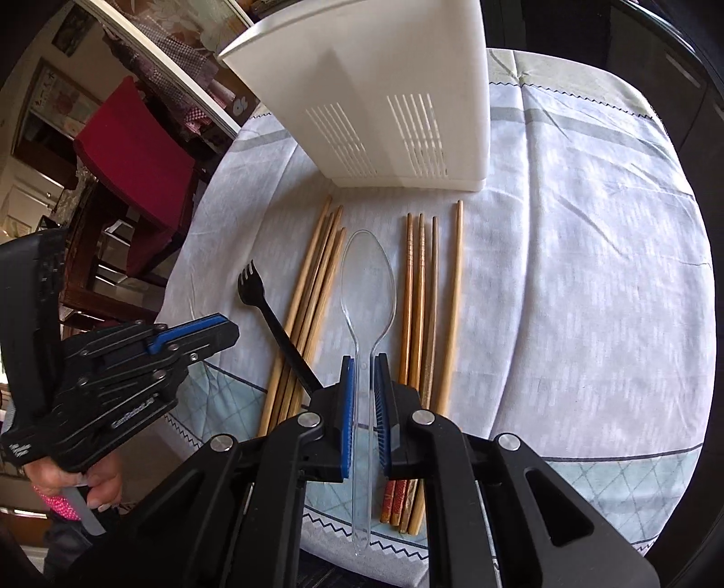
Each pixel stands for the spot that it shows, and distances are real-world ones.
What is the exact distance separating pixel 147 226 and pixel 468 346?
4.328 feet

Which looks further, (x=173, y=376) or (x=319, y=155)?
(x=319, y=155)

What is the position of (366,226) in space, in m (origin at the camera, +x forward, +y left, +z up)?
(0.216, -0.006, 0.057)

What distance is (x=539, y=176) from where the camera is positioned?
17.2cm

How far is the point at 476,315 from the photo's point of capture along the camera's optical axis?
16.9 cm

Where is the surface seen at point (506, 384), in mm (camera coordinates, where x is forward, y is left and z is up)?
(151, -91, -53)

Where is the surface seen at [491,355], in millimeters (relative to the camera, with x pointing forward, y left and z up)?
(159, -83, -36)

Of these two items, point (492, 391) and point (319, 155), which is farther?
point (319, 155)

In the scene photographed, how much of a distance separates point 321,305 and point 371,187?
0.109 metres

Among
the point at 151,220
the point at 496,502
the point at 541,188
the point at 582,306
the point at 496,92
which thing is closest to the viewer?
the point at 496,502

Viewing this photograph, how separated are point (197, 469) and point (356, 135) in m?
0.190

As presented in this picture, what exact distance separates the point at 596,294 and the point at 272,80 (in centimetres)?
24.4

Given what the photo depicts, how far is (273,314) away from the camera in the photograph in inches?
8.83

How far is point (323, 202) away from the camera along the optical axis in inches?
9.44

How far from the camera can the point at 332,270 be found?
0.214m

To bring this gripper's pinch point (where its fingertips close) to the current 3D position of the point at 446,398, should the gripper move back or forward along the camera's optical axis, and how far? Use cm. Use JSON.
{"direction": "forward", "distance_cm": 3.2}

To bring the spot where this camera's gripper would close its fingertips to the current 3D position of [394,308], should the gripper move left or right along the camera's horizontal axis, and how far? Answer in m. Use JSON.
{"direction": "right", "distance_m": 0.023}

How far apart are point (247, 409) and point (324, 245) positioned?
0.155 meters

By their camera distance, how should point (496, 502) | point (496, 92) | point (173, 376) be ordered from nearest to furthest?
point (496, 502)
point (173, 376)
point (496, 92)

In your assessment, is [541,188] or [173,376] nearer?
[173,376]

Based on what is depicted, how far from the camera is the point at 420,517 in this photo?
0.141m

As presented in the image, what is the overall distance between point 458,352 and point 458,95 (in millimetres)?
150

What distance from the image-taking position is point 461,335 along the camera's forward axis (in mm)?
170

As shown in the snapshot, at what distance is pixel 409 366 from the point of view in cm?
17.5

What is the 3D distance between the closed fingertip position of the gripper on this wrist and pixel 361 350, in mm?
60

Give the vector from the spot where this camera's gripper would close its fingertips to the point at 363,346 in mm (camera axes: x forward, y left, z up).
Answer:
(61, -2, 4)

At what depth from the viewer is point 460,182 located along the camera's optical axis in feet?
0.599
